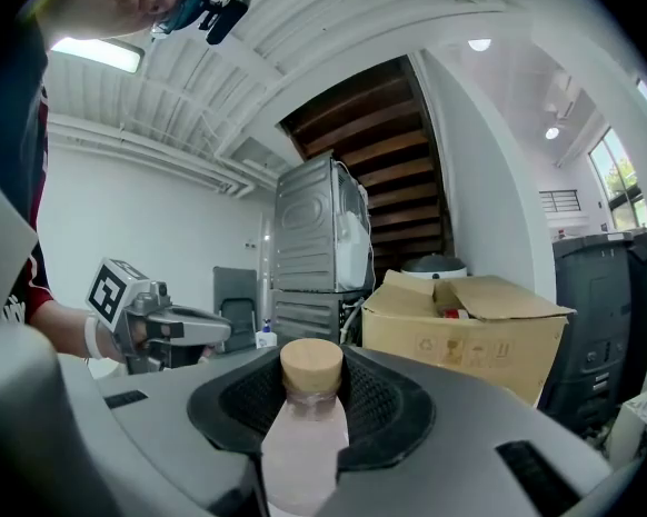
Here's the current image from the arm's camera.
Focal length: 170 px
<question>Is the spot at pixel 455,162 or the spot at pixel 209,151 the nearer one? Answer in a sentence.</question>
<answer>Comparing the spot at pixel 455,162 with the spot at pixel 209,151, the nearer to the camera is the spot at pixel 455,162.</answer>
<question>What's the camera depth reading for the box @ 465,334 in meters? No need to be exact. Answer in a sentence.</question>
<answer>The box @ 465,334 has a depth from the camera of 0.3 m.</answer>
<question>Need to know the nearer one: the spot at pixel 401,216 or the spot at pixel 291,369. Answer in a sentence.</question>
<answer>Of the spot at pixel 401,216 and the spot at pixel 291,369, nearest the camera position is the spot at pixel 291,369.</answer>
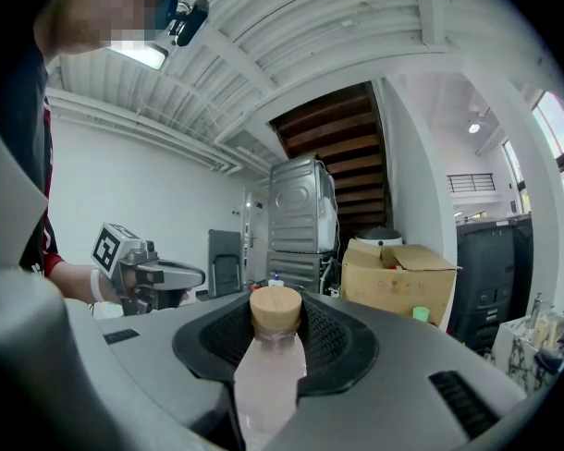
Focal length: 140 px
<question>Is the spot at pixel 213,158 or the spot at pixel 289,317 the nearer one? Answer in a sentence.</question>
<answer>Comparing the spot at pixel 213,158 with the spot at pixel 289,317, the nearer to the camera is the spot at pixel 289,317.</answer>
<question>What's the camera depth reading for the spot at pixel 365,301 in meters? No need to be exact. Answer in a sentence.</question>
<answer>The spot at pixel 365,301 has a depth from the camera of 0.6 m.</answer>
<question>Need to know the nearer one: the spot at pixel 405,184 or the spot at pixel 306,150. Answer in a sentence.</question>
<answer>Of the spot at pixel 405,184 and the spot at pixel 306,150, nearest the camera position is the spot at pixel 405,184.</answer>
